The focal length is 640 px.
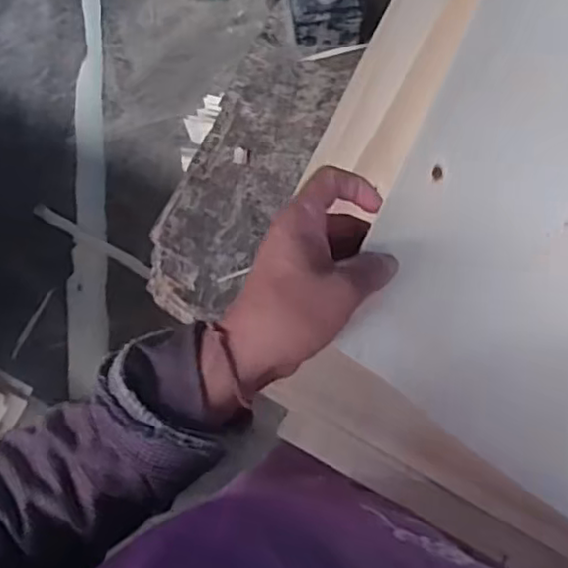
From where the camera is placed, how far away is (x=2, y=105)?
4.983ft

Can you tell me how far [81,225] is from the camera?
4.858ft

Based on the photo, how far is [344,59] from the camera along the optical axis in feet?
2.137

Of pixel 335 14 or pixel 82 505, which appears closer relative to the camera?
pixel 82 505

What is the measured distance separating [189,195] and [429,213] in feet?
0.928

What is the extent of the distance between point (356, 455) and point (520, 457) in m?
0.125

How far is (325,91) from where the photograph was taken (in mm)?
646

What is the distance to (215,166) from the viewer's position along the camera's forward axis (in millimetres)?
627

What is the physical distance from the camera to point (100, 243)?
58.73 inches

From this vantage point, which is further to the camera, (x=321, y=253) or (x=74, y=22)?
(x=74, y=22)

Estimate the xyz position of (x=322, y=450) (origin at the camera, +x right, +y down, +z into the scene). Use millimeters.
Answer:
(31, 125, 548)

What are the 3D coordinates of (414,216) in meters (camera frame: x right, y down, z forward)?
(0.081, -0.044, 0.398)

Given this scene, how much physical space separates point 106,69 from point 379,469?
1.330 m

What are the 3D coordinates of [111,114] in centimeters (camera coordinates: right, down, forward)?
(-42.5, -42.2, 153.9)

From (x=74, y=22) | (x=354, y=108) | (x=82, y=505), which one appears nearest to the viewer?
(x=82, y=505)

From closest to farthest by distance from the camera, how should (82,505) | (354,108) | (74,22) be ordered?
1. (82,505)
2. (354,108)
3. (74,22)

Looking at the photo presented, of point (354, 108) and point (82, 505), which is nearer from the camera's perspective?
point (82, 505)

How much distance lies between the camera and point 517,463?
0.489 m

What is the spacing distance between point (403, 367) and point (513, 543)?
223 millimetres

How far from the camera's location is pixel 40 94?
1539 millimetres

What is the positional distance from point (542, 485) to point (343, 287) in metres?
0.255

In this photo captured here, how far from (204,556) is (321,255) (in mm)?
147

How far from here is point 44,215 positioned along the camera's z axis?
1456 millimetres
